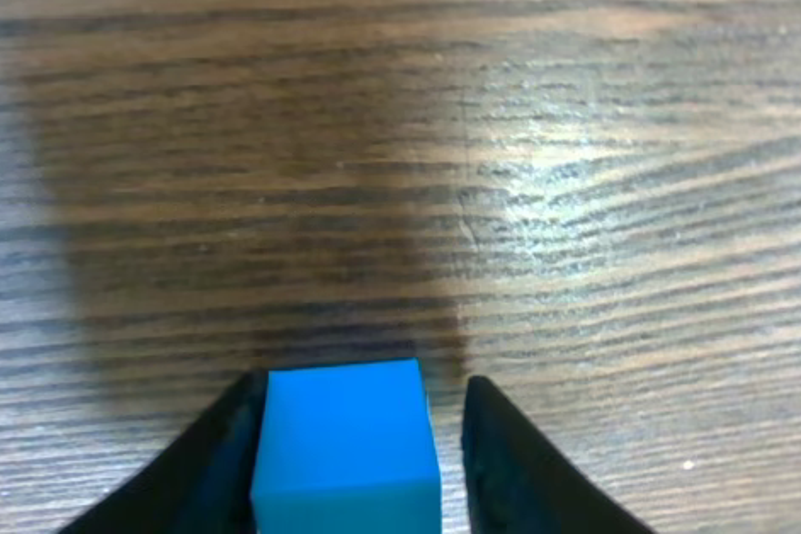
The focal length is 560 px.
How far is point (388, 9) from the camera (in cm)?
7.4
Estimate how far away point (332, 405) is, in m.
0.09
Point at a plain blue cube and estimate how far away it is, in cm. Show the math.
Position in the image: (346, 471)
Edges: (259, 447), (434, 447)
Apparent size = 434 - 259 = 175 px
Physical size ≈ 2.5 cm
Depth = focal length × physical size / apparent size = 560 × 2.5 / 175 = 8.0 cm
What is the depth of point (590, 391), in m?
0.10
